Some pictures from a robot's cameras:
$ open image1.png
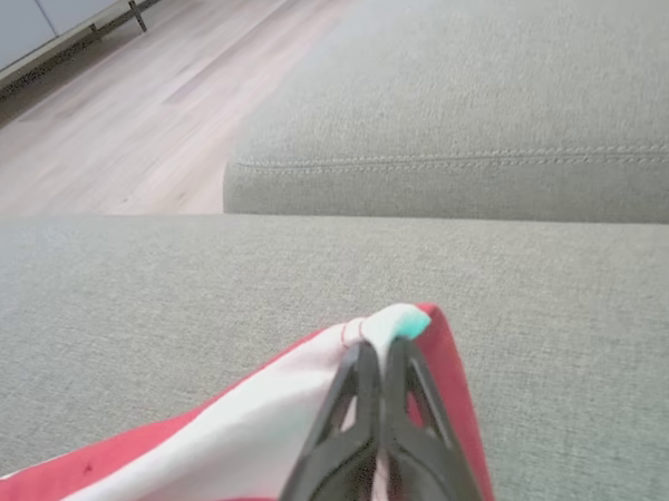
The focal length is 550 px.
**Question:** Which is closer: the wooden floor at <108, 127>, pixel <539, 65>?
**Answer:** pixel <539, 65>

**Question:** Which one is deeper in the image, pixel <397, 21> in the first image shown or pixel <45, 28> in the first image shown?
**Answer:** pixel <45, 28> in the first image shown

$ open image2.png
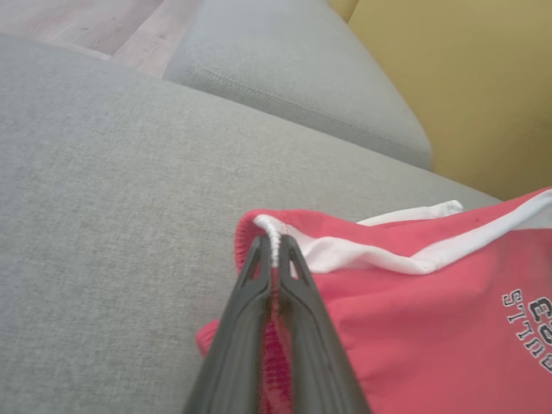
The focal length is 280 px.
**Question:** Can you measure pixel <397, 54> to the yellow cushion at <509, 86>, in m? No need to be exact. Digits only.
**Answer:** 0.44

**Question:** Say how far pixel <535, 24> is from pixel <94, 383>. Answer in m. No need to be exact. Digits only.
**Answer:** 0.83

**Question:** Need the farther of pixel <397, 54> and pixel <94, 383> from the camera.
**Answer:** pixel <397, 54>

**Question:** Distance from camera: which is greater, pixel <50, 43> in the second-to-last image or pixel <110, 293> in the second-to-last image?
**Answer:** pixel <50, 43> in the second-to-last image

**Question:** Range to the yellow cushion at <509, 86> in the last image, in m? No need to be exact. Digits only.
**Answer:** 0.54

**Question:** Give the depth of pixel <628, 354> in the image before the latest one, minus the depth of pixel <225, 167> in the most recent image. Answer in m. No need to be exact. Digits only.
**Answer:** -0.04

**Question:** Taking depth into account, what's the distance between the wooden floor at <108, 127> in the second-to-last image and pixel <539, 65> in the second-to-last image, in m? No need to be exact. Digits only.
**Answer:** 1.66

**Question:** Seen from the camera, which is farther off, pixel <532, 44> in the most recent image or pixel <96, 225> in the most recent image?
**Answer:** pixel <532, 44> in the most recent image

